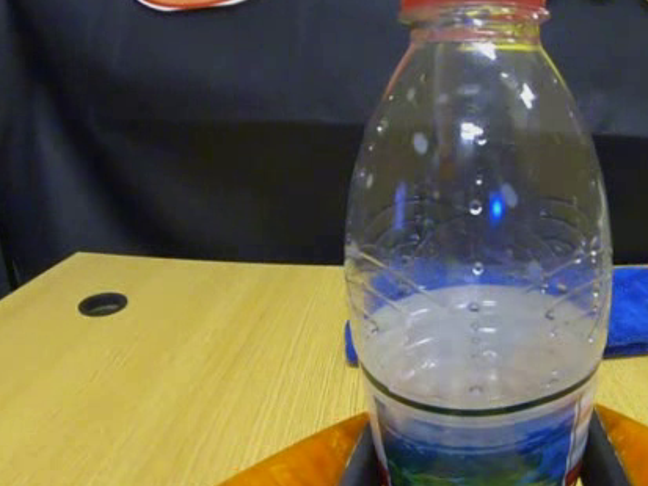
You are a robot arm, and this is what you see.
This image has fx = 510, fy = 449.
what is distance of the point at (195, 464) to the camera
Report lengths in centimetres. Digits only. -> 26
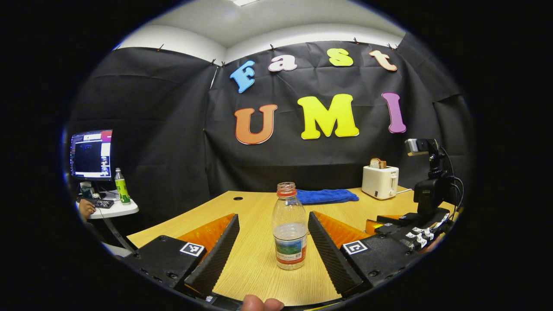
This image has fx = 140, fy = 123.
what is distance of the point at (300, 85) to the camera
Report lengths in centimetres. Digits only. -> 75
